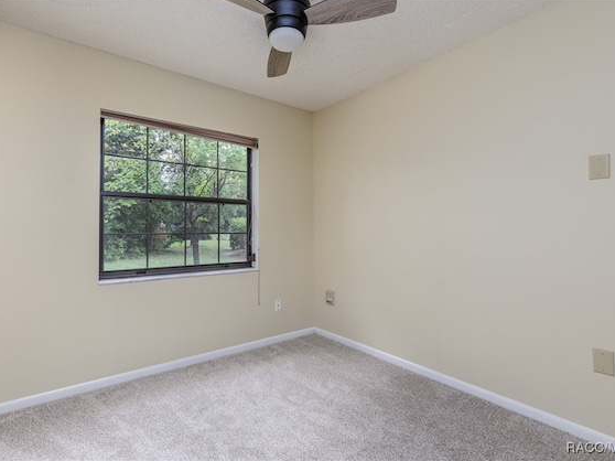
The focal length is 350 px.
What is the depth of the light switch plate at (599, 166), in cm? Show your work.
Edge pixels: (599, 154), (599, 179)
True span: about 13.1 cm
Span in the image = 179 - 154 = 25 px
Depth = focal length * true span / span in the image = 350 * 13.1 / 25 = 183.4 cm
